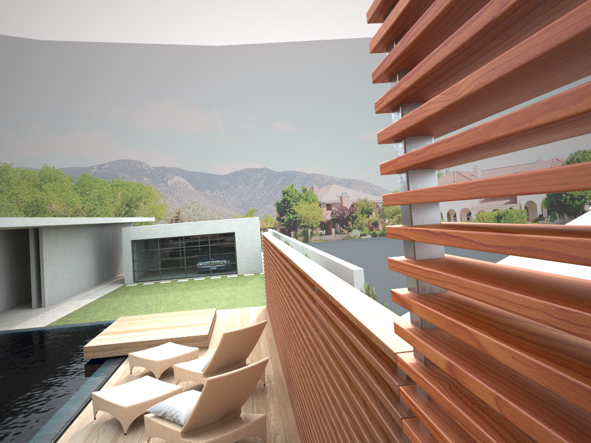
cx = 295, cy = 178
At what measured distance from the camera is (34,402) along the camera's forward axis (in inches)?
255

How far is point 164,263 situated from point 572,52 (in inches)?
1028

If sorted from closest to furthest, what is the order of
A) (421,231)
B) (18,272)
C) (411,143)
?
(421,231), (411,143), (18,272)

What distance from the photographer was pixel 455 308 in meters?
1.07

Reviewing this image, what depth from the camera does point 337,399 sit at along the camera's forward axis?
2464 mm

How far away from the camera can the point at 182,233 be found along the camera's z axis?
83.7ft

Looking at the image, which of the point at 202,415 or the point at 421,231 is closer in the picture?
the point at 421,231

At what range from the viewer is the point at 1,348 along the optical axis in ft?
32.0

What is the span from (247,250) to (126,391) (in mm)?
20025

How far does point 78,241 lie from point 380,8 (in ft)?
79.9

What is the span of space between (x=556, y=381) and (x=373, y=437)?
1.37 m

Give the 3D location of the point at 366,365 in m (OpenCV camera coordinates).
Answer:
(0.26, 0.68, 1.84)

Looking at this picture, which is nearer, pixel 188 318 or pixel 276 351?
pixel 276 351

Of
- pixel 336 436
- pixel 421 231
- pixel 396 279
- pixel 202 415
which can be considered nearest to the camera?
pixel 421 231

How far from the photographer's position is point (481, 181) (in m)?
0.82

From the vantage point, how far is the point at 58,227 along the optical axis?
20.8 metres

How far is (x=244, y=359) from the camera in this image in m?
6.62

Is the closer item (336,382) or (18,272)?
(336,382)

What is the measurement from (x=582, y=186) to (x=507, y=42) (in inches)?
14.5

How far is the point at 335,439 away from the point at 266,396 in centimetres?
370

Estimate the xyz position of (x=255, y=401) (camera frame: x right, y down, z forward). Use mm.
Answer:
(-466, 2585, 5924)

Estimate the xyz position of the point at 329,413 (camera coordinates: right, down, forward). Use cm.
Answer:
(18, 126, 273)

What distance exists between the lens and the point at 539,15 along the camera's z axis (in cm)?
74
